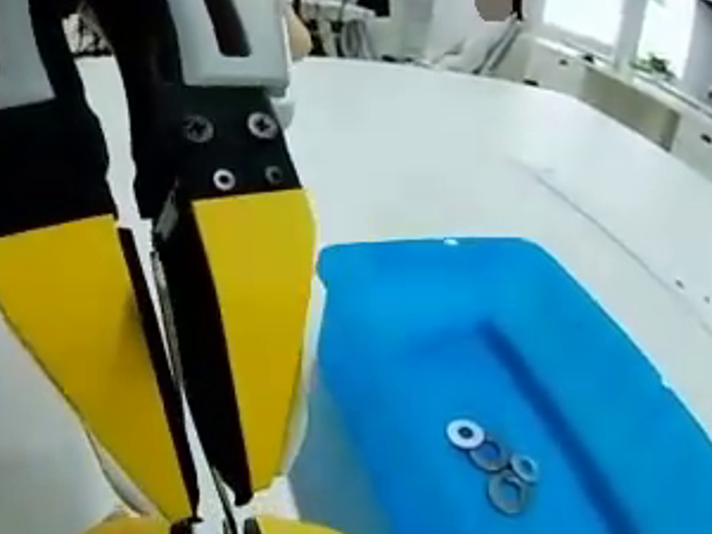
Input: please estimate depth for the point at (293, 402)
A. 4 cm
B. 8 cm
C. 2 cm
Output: B. 8 cm
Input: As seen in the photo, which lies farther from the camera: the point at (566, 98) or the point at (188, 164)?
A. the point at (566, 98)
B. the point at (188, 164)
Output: A. the point at (566, 98)
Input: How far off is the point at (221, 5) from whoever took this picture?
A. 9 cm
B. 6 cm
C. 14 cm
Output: A. 9 cm
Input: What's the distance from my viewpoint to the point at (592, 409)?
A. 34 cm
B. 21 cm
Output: B. 21 cm
